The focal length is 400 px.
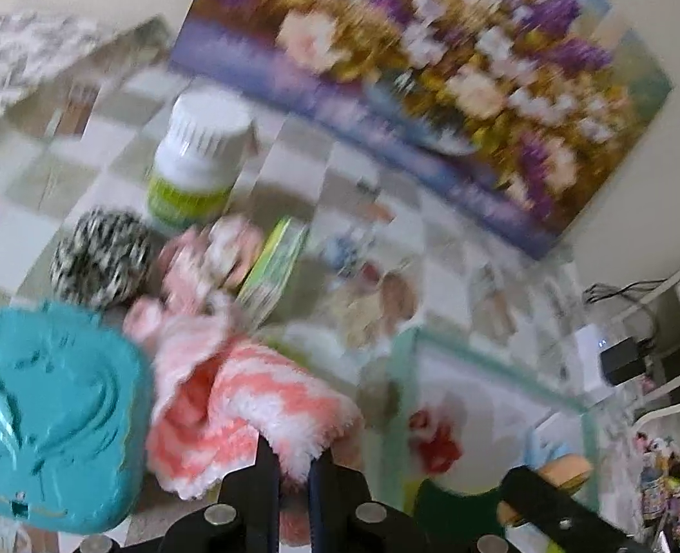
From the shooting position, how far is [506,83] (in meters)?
0.430

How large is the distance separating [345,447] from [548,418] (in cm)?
37.9

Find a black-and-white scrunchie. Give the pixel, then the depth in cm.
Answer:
(102, 261), 19.2 cm

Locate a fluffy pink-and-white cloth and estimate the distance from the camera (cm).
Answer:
(251, 402), 11.2 cm

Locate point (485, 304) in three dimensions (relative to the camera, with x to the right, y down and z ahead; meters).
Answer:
(0.166, 0.028, 0.428)

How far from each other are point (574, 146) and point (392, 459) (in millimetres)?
486

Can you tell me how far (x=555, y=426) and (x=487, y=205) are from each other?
1.004ft

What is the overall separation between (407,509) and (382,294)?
0.187m

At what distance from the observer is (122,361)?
129 millimetres

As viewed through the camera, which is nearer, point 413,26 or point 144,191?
point 144,191

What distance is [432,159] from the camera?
49.6cm

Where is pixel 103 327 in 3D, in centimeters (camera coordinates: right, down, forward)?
(-9.3, 1.8, 13.6)

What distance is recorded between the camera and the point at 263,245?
26.4cm

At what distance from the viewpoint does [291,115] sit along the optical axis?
459mm

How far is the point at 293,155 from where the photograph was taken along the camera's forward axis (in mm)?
410

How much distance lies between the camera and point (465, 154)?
490 millimetres

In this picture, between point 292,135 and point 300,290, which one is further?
point 292,135

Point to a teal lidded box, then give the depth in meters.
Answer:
(44, 415), 0.100 meters

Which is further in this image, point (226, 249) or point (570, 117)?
point (570, 117)

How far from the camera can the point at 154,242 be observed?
0.260 m
